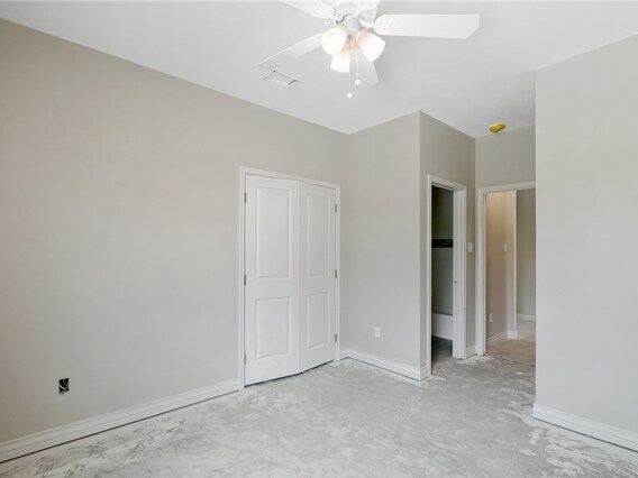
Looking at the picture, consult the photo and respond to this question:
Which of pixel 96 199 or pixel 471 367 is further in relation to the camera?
pixel 471 367

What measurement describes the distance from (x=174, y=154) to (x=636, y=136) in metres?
3.39

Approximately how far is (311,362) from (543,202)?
266cm

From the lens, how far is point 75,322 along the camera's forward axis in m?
2.18

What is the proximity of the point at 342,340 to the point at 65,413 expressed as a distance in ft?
8.94

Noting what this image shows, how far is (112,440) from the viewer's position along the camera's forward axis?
2.17 metres

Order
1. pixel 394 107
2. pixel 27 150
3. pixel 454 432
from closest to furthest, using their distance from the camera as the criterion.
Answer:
pixel 27 150 < pixel 454 432 < pixel 394 107

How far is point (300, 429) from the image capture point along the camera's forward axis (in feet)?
7.84

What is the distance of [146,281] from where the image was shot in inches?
98.6

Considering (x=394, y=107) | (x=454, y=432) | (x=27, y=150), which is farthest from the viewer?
(x=394, y=107)

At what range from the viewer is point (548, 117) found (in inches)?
104

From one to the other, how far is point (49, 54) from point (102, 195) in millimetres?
981

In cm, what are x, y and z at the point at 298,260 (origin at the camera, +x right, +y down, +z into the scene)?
(-23, 24, 349)

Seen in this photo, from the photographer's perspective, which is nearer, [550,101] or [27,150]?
[27,150]

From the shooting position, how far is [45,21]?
1990mm

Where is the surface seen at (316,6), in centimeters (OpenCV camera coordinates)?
(-2, -108, 150)

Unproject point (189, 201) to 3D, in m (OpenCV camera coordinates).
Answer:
(-1.12, -0.32, 2.75)

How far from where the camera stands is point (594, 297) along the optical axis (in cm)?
243

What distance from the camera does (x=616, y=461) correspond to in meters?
2.13

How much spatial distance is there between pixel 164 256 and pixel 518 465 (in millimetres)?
2844

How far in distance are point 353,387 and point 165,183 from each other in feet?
8.32

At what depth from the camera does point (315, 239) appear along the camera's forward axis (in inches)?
146

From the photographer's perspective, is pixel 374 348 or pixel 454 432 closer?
pixel 454 432
